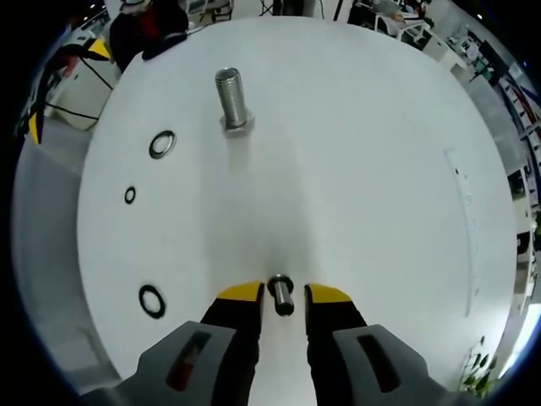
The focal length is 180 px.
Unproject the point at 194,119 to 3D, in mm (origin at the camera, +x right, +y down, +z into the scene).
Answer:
(-90, -96, 167)

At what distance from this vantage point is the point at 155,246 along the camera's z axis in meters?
0.14

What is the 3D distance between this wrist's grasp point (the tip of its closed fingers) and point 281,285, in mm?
5

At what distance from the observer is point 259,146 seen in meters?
0.16

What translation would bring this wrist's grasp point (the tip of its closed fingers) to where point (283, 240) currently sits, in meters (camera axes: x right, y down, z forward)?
(0.001, -0.035, 0.018)

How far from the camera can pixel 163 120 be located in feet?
0.55

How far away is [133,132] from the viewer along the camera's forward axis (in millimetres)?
163

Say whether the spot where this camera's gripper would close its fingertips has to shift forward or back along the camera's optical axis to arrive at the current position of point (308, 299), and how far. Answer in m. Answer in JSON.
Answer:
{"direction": "back", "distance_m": 0.032}

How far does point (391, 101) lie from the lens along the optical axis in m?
0.19

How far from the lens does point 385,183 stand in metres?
0.16

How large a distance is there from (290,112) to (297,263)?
0.15 metres

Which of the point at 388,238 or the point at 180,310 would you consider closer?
the point at 180,310

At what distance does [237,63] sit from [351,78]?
0.17m

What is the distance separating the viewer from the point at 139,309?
120 mm

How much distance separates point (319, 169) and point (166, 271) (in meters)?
0.17

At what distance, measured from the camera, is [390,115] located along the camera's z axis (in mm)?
182

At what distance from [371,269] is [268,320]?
101 millimetres

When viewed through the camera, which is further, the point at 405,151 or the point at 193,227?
the point at 405,151

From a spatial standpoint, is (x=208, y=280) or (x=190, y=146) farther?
(x=190, y=146)

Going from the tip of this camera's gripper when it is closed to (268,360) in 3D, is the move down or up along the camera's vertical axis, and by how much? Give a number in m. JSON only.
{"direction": "down", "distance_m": 0.077}

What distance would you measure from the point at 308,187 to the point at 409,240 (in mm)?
122

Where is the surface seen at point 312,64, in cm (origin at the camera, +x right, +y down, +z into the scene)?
(5.1, -20.6, 19.6)

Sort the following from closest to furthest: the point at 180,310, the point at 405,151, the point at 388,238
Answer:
the point at 180,310
the point at 388,238
the point at 405,151

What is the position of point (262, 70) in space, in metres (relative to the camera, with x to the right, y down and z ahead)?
(-0.019, -0.181, 0.188)

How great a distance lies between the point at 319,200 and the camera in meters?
0.15

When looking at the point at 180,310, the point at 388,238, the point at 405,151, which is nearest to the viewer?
the point at 180,310

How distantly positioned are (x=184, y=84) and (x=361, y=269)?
1.002 ft
